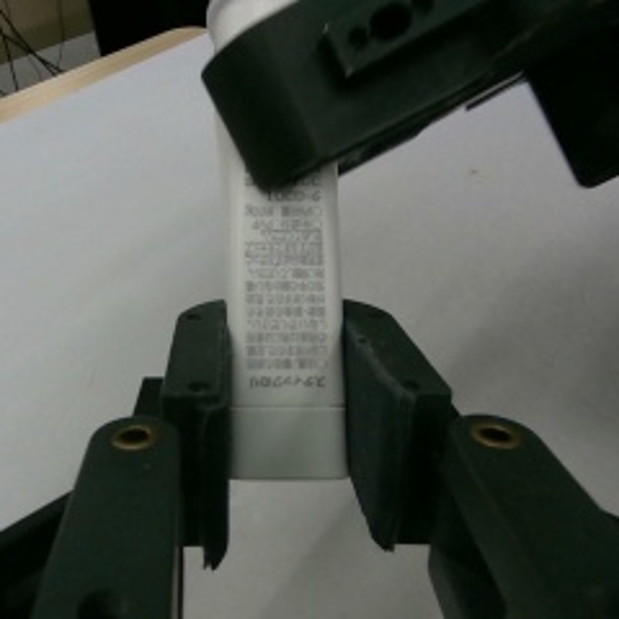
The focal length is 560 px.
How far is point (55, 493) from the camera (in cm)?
16.7
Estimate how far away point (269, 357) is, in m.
0.088
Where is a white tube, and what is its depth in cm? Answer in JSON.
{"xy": [284, 274], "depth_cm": 9.1}
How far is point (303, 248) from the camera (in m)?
0.091
